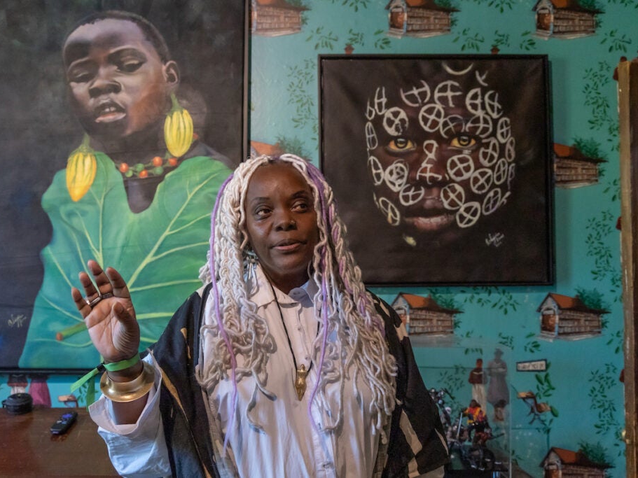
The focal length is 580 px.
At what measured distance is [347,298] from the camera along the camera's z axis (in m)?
1.22

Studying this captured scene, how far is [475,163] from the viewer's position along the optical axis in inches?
78.8

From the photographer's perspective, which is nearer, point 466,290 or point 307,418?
point 307,418

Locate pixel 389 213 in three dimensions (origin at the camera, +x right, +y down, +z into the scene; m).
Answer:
(0.24, -0.09, 1.99)

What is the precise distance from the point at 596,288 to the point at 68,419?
1785 mm

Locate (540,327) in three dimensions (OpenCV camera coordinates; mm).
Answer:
(768, 306, 2015)

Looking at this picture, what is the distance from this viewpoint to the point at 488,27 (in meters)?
2.04

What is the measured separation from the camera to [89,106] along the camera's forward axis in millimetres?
1985

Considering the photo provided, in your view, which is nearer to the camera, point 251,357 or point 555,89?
point 251,357

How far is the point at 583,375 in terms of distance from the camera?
2.02 meters

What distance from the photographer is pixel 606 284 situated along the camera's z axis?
203cm

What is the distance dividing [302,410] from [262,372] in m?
0.11

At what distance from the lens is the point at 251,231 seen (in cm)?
120

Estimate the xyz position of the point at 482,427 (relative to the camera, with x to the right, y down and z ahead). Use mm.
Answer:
(513, 592, 1823)

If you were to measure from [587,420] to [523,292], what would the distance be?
0.50m

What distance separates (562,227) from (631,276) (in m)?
0.43

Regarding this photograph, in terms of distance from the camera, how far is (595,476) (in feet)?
6.61

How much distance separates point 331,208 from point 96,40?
1246 mm

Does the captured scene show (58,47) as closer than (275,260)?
No

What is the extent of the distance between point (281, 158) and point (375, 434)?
60 cm

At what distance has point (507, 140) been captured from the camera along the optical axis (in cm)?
201
